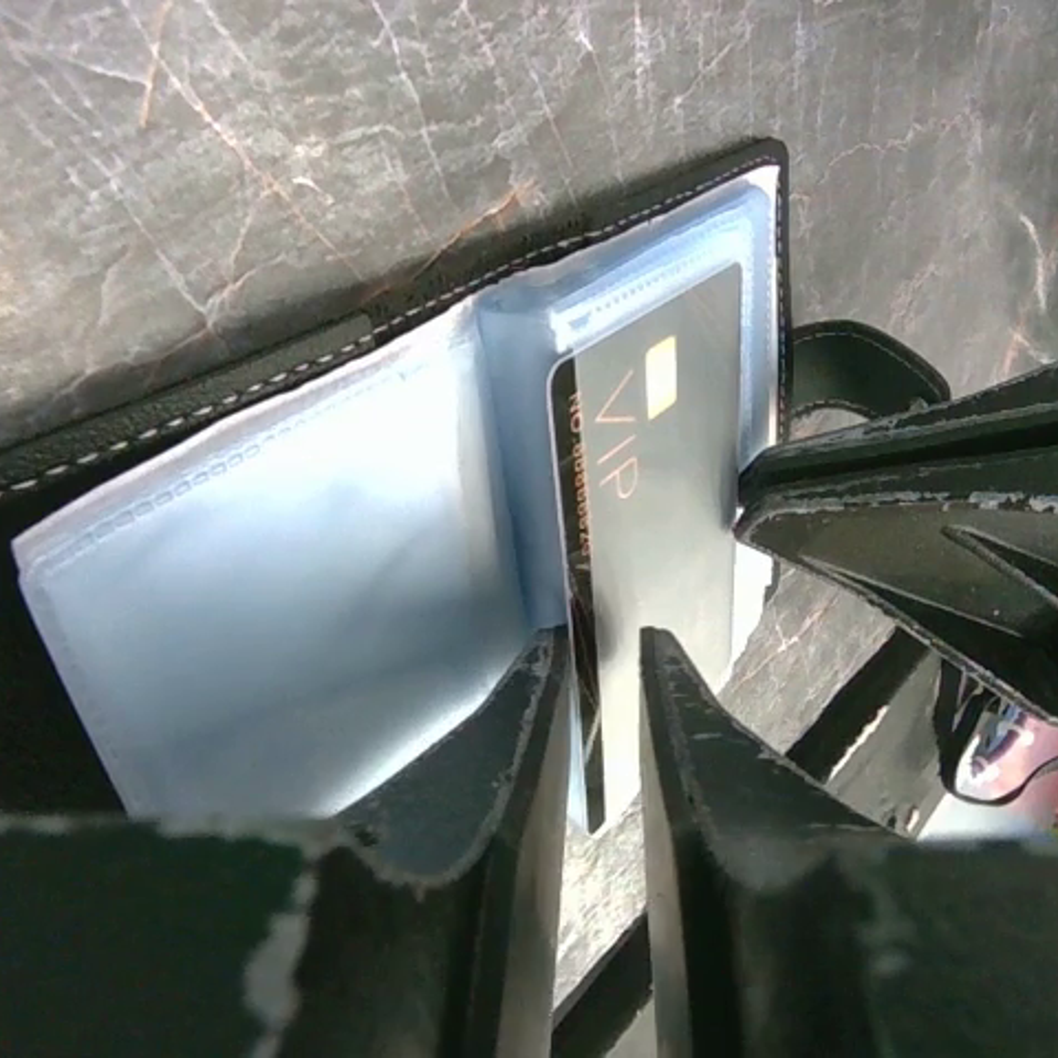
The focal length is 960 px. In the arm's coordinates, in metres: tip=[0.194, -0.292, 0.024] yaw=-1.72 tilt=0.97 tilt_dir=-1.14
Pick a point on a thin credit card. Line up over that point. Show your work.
Thin credit card: at (644, 391)
Where the gripper would land: (594, 646)
Error right in the picture: about 0.011 m
Error up in the picture: about 0.039 m
Picture right, in the arm's axes = (cos(yaw), sin(yaw)) = (cos(-1.72), sin(-1.72)) = (-0.149, -0.989)
Picture up, in the arm's axes = (-sin(yaw), cos(yaw)) = (0.989, -0.149)
Move = error right * picture right + error up * picture up = 0.011 * (-0.149, -0.989) + 0.039 * (0.989, -0.149) = (0.037, -0.017) m
Goal = tip + move = (0.194, -0.292) + (0.037, -0.017) = (0.231, -0.309) m
Length of the move = sqrt(0.037^2 + (-0.017)^2) = 0.041 m
Lined up to begin with (within 0.02 m)? 0.041 >= 0.02, so no
